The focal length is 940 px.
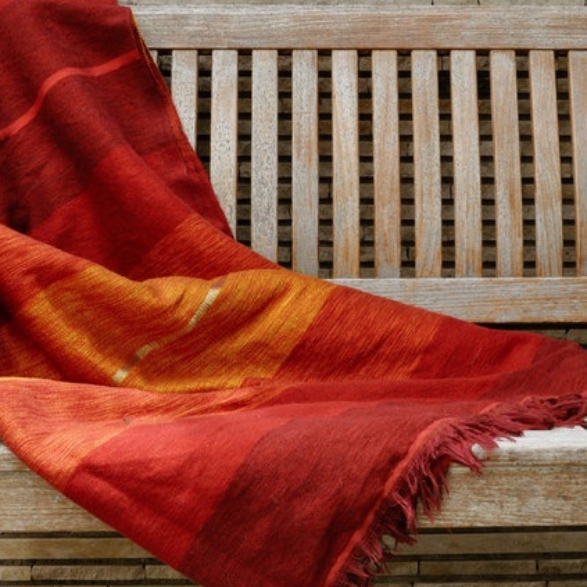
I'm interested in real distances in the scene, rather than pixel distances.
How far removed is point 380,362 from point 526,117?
2.41 feet

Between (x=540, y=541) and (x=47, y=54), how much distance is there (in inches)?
52.8

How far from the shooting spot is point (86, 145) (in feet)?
5.05

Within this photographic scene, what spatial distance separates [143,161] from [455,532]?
95 cm

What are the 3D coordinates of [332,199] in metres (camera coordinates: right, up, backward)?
(0.07, 0.18, -1.77)

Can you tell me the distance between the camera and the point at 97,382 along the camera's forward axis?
1.35 metres

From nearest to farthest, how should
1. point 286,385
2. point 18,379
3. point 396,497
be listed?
point 396,497, point 18,379, point 286,385

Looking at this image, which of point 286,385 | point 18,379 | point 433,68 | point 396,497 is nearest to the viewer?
point 396,497

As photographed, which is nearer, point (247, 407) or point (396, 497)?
point (396, 497)

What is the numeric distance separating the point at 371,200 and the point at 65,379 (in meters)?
0.78

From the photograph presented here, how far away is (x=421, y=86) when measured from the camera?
1665 millimetres

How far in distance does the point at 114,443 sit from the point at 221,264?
54 cm

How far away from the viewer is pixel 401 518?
98 cm

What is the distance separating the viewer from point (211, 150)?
1655mm

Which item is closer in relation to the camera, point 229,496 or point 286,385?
point 229,496

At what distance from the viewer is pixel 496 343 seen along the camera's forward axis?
57.0 inches

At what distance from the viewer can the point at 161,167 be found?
1.61 metres

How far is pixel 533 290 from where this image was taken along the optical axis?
5.30ft

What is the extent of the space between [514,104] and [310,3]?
18.6 inches

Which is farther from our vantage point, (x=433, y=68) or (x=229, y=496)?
(x=433, y=68)

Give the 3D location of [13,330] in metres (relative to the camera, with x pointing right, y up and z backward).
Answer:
(-0.41, -0.05, -1.36)

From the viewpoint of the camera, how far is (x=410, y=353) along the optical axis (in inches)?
56.3

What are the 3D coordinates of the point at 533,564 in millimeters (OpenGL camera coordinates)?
(486, -548, -1933)
